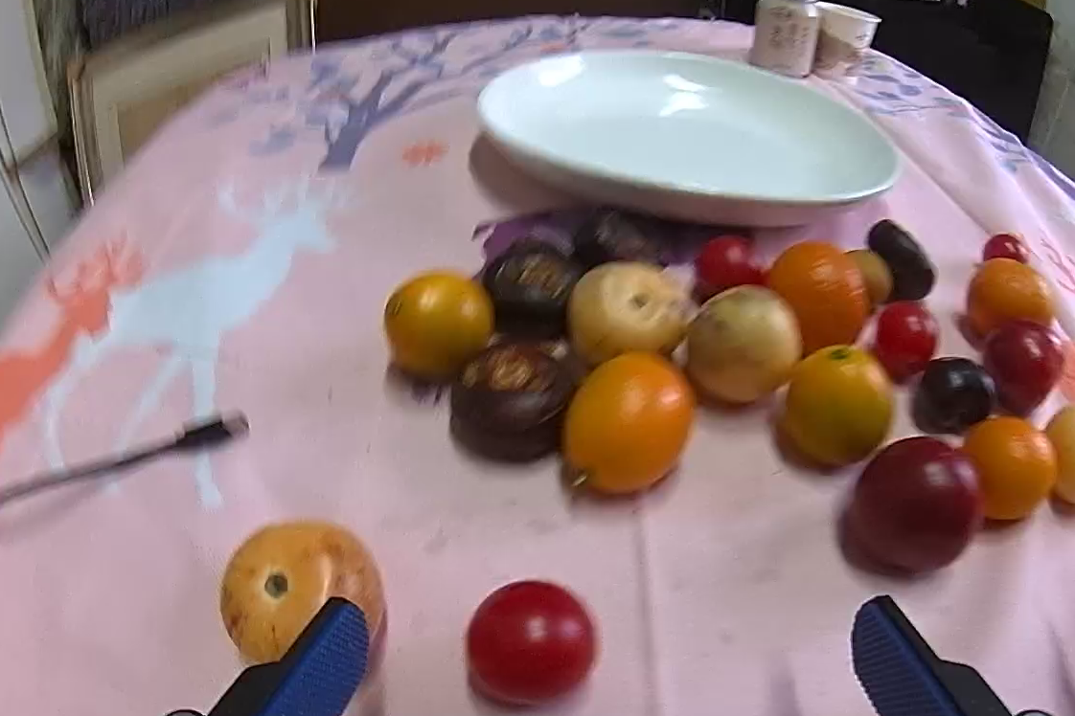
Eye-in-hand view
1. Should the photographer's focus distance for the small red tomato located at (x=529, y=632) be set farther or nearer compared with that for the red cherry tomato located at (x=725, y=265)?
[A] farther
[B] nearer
B
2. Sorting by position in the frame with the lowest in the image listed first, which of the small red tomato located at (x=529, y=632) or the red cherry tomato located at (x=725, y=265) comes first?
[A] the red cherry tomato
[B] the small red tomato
B
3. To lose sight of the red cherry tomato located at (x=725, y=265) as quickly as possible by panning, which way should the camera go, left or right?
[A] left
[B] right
A
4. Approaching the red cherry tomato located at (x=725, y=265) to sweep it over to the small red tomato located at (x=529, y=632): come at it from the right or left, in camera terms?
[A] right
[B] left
A
